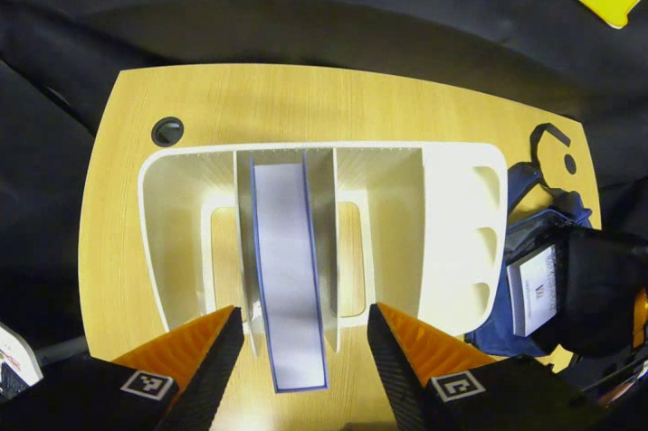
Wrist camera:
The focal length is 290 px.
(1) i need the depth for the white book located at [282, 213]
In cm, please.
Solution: 15.8 centimeters.
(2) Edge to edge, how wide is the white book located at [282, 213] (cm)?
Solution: 3.1 centimeters.
